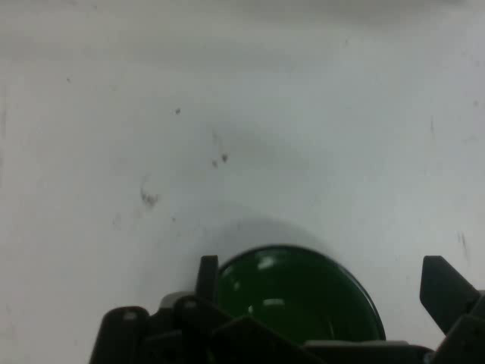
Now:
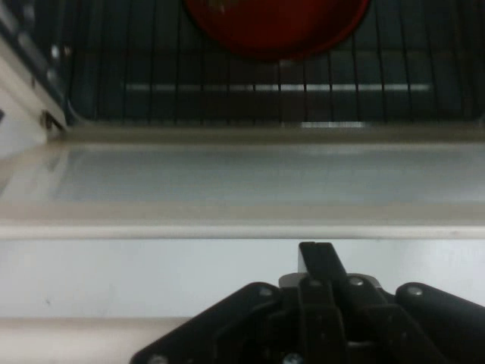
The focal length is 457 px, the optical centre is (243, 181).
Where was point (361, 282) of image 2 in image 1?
on the gripper
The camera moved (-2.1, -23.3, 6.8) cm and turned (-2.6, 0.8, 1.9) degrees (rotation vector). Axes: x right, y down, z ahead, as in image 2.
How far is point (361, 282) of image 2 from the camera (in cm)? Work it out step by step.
In image 1: it moves with the camera, so can't triangulate
Depth ≈ 13.5 cm
